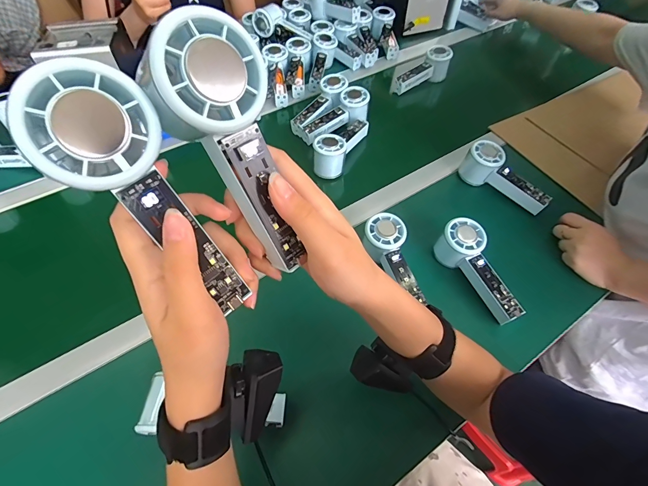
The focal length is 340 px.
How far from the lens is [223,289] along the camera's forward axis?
21.4 cm

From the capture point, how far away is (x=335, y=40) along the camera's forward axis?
0.761 meters

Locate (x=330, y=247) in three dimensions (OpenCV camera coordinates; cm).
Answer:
(0.4, 0.3, 20.8)

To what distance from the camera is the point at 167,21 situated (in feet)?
0.516

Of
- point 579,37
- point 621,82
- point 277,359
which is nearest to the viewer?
point 277,359

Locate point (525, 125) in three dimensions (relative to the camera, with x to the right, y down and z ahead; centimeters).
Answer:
(42.1, -24.6, 70.7)

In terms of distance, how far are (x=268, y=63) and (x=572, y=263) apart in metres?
0.670

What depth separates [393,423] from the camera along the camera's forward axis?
412 mm

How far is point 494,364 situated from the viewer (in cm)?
34.7

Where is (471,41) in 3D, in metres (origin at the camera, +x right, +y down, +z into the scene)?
(0.394, -0.540, 0.905)

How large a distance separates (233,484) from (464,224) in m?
0.408

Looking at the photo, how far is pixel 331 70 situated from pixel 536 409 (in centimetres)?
78.4

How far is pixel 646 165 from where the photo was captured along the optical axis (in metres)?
0.440

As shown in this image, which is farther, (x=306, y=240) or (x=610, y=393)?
(x=610, y=393)

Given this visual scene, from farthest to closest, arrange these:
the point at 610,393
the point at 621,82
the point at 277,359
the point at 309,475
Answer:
the point at 621,82 → the point at 610,393 → the point at 309,475 → the point at 277,359

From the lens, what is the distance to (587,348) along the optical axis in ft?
1.673

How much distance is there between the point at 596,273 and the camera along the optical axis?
0.483m

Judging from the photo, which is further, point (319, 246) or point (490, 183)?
point (490, 183)

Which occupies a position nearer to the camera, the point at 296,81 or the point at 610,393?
the point at 610,393

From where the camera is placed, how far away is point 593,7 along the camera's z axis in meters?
0.900

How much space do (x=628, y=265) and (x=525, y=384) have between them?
0.272 meters

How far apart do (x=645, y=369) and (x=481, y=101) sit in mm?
778

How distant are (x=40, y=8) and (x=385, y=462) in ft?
4.674
